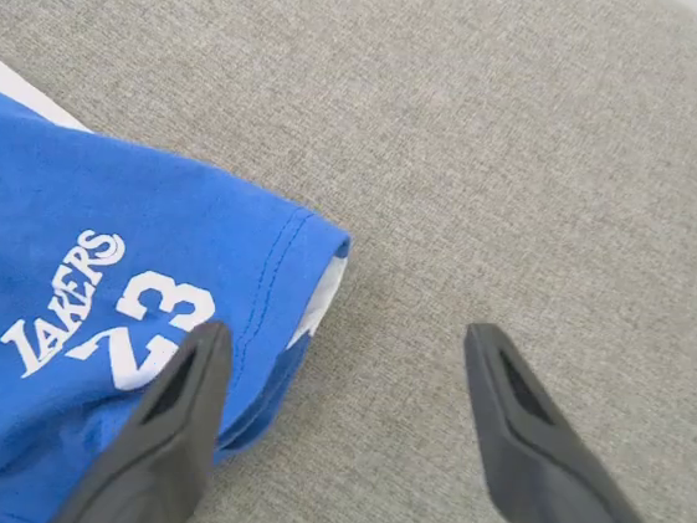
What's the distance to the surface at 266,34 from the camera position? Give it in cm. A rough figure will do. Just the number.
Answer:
26
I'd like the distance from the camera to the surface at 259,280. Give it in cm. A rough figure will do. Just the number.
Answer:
19
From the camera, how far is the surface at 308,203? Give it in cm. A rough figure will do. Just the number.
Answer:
23
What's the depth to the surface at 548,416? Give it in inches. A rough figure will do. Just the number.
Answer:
3
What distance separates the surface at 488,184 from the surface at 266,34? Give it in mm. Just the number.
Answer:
114
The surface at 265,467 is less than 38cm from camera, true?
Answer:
Yes.
